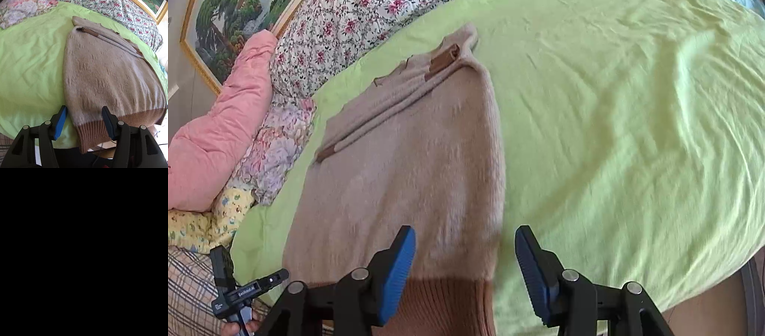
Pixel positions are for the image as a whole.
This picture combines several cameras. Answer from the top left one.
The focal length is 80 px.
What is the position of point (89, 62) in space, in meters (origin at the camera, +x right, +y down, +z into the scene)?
(0.013, -0.050, 0.181)

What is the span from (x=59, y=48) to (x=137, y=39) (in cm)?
82.3

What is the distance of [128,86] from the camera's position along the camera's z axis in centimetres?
19.2

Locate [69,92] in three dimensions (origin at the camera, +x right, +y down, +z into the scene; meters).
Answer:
(-0.024, 0.013, 0.131)

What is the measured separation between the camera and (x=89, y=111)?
0.123m

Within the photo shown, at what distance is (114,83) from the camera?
0.177 metres

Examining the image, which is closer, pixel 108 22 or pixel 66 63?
pixel 66 63

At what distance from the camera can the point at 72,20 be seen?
0.316 meters

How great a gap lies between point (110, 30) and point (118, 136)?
22.96 inches

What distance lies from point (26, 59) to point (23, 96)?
8.9 centimetres

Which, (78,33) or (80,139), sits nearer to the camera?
(80,139)

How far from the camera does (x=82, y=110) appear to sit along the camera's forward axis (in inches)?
4.83

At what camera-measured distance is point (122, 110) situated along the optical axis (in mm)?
147

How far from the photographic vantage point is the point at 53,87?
13.4 cm

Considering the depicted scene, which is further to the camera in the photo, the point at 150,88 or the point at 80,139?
the point at 150,88

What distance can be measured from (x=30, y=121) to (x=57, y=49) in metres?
0.180

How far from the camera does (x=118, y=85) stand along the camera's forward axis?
0.591 ft
